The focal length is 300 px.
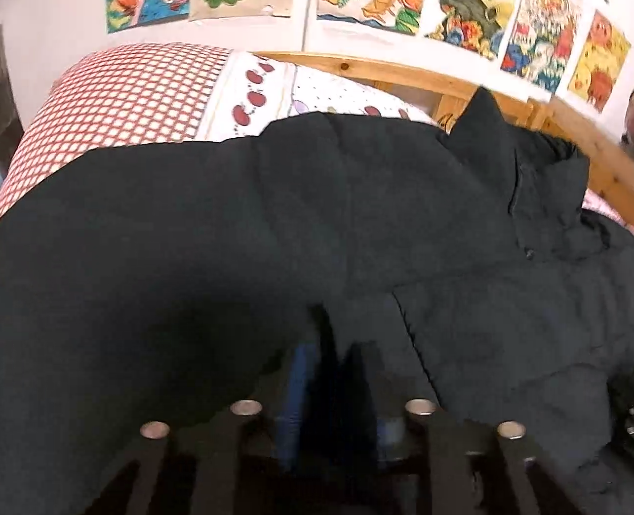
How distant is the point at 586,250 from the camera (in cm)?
24.1

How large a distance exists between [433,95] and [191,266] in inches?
31.37

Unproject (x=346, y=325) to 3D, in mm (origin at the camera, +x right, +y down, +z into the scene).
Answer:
(15, 33, 147)

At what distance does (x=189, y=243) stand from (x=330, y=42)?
2.334 ft

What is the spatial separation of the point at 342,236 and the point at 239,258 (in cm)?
6.0

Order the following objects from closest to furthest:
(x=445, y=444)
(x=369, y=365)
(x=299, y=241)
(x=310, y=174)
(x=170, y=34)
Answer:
(x=445, y=444), (x=369, y=365), (x=299, y=241), (x=310, y=174), (x=170, y=34)

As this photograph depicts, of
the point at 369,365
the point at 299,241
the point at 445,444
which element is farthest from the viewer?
the point at 299,241

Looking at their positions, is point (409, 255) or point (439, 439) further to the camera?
point (409, 255)

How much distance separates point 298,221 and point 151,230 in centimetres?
8.2

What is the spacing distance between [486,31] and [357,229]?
81.5 cm

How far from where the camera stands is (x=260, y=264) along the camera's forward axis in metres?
0.153

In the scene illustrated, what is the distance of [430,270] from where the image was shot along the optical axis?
0.592ft

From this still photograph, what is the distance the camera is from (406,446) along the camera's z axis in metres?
0.065

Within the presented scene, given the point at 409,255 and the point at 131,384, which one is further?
the point at 409,255

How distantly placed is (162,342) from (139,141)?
0.481 feet

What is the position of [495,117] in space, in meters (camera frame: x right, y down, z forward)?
(0.170, -0.139, 0.234)

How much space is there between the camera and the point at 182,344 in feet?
0.403

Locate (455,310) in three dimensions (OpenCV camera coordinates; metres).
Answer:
(0.082, 0.031, 0.165)

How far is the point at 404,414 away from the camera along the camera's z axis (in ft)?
0.236

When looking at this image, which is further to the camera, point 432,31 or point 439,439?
point 432,31

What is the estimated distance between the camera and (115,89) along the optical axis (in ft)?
0.610

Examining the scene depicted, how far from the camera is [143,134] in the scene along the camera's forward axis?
0.183m

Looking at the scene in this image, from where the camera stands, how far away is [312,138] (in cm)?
20.3
